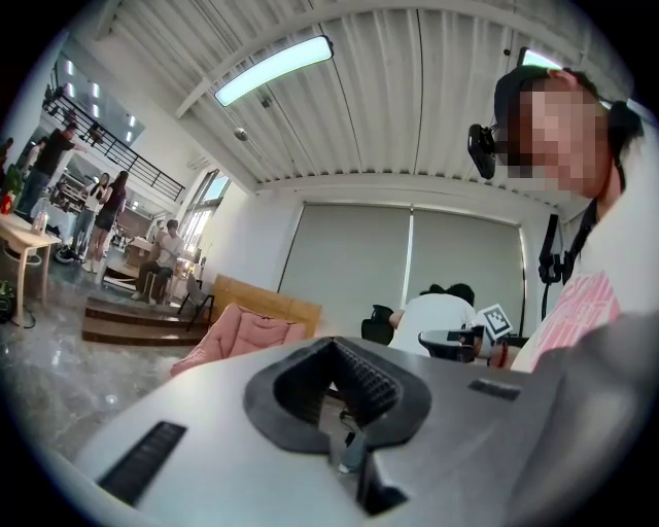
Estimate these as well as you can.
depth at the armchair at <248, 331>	97.9 cm.
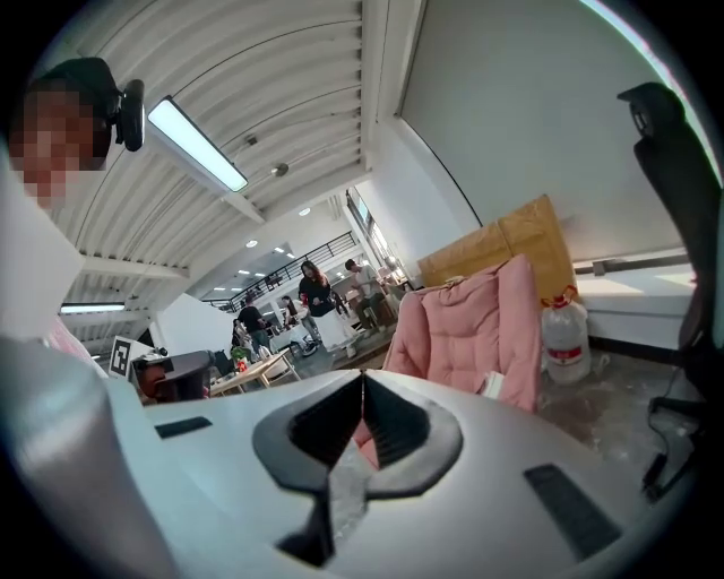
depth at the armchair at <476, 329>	55.8 cm.
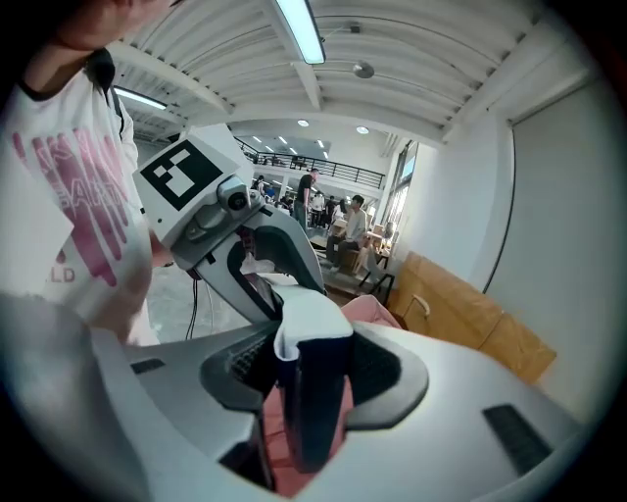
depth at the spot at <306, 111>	174.8 cm.
